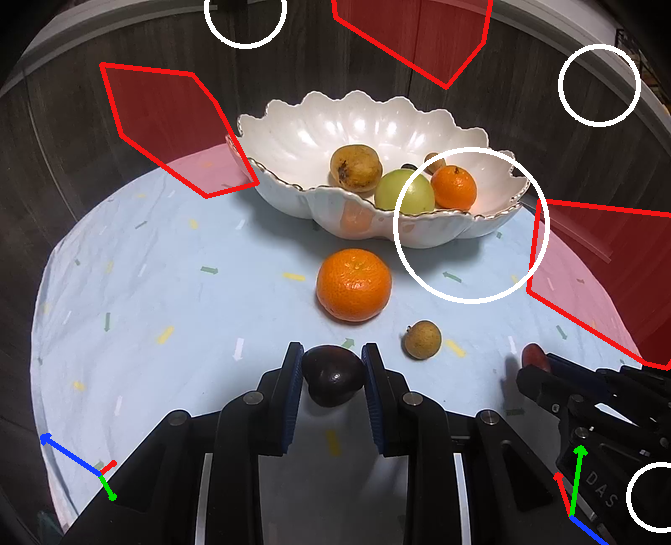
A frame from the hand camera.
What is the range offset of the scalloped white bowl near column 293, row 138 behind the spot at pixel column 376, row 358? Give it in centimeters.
16.2 cm.
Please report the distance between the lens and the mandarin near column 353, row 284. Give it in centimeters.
14.1 cm.
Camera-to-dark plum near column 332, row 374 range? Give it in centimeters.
9.9 cm.
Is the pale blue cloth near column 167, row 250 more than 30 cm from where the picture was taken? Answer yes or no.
No.
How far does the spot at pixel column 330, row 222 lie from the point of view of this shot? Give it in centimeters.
15.1 cm.
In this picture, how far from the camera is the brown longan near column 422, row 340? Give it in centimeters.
13.5 cm.
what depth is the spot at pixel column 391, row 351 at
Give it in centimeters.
14.9 cm.
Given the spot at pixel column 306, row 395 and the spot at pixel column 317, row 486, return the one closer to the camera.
The spot at pixel column 317, row 486.
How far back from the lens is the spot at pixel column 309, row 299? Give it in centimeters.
17.0 cm.
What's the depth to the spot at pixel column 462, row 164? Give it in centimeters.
25.5 cm.
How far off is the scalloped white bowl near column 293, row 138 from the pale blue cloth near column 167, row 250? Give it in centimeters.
18.9 cm.
